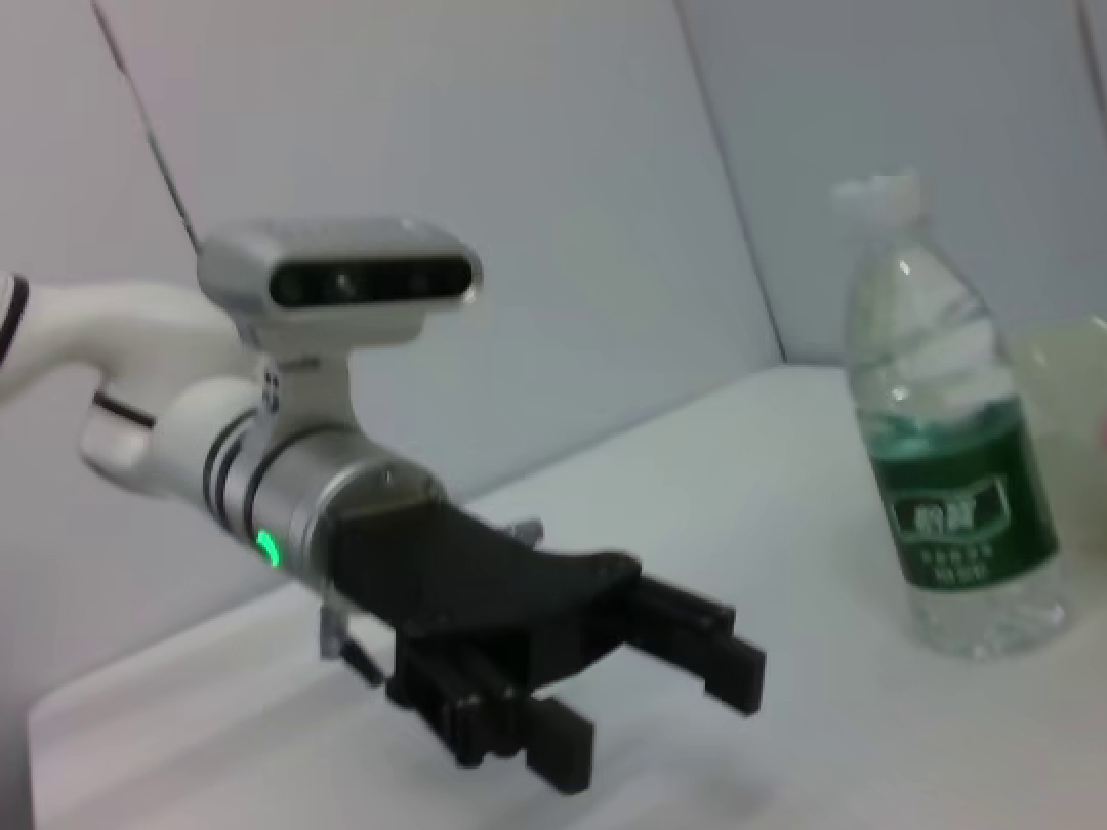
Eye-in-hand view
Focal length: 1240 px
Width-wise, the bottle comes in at 5.7 centimeters.
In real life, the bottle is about 18.0 centimeters long.
